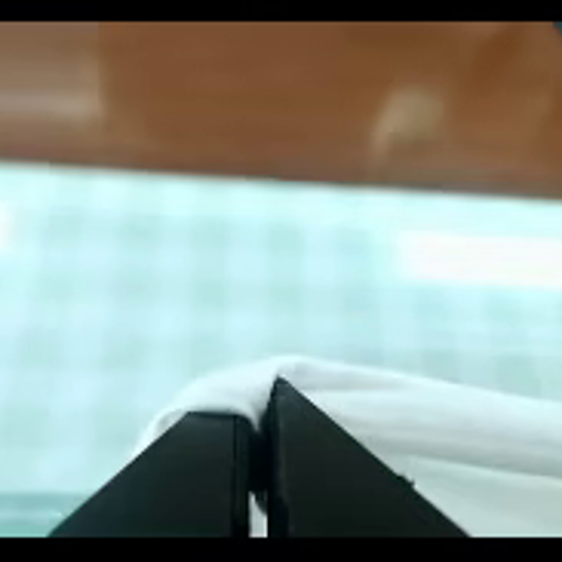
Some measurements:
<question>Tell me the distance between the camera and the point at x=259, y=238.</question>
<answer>769mm</answer>
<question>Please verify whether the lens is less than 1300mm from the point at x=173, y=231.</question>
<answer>Yes</answer>
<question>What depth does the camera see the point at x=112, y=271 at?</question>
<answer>723mm</answer>
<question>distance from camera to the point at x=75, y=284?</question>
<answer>709mm</answer>
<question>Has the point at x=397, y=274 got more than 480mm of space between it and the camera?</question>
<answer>Yes</answer>
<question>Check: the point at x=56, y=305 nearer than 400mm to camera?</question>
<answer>No</answer>
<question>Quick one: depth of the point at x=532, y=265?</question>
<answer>796mm</answer>
